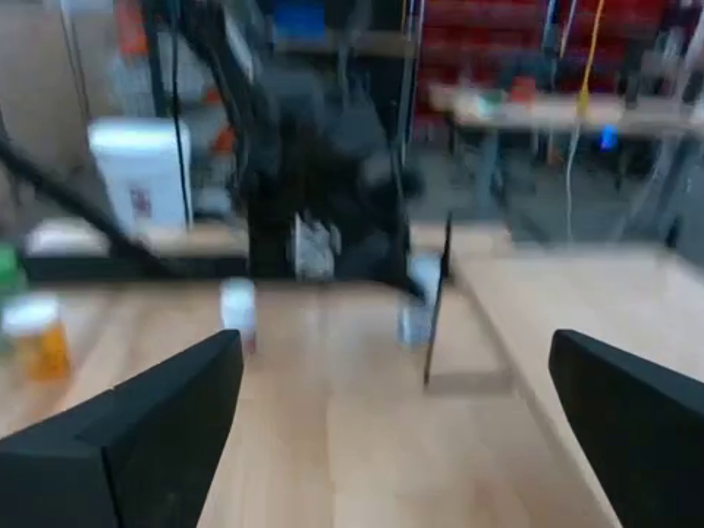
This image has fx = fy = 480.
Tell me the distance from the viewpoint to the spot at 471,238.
That's 0.75 meters.
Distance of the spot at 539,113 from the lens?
About 2.32 meters.
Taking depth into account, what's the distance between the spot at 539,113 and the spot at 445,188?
I get 1.18 meters.
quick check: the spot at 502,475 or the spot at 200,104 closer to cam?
Closer: the spot at 502,475
